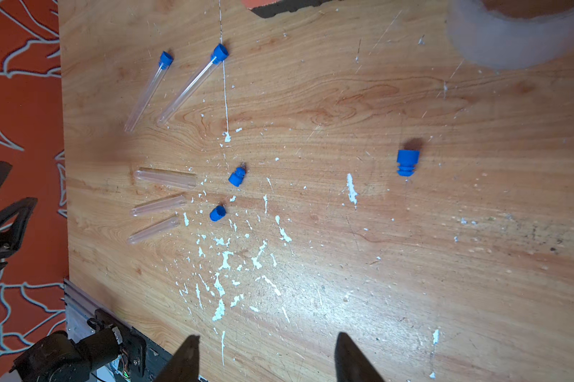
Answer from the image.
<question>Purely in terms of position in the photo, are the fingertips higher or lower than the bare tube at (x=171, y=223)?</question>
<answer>Lower</answer>
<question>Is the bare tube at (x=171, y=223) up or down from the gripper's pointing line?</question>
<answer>down</answer>
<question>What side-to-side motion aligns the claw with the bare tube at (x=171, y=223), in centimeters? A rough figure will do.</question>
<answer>left by 16</answer>
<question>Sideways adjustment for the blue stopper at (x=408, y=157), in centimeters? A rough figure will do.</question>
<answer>right by 12</answer>
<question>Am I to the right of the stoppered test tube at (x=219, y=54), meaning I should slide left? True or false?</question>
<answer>True</answer>
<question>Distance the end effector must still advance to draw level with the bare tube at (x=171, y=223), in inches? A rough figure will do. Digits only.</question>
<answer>11</answer>
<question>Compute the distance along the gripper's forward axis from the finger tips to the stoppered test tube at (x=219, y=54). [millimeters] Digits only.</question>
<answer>293</answer>
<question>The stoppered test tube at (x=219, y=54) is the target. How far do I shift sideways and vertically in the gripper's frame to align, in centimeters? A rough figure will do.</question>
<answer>left by 6 and up by 12</answer>
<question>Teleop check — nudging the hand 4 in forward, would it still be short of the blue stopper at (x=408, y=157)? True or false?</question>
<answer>True</answer>
